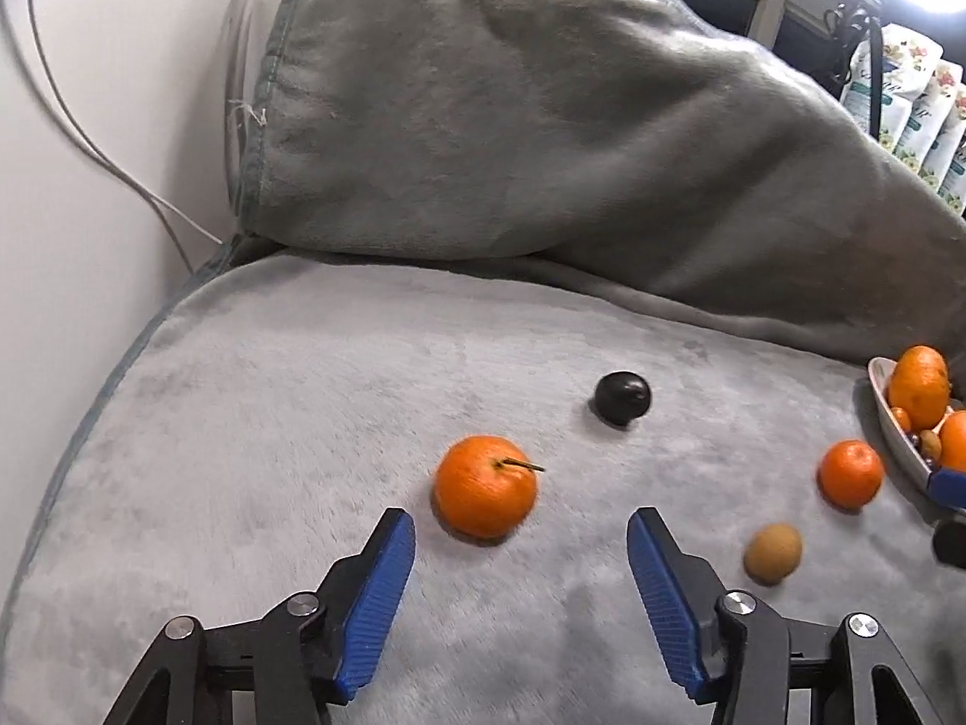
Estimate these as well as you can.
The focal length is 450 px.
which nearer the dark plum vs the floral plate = dark plum
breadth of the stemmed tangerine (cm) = 4
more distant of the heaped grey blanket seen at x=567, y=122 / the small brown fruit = heaped grey blanket
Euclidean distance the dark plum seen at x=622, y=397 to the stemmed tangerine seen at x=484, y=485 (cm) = 9
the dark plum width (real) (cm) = 3
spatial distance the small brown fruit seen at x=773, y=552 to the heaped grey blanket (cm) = 24
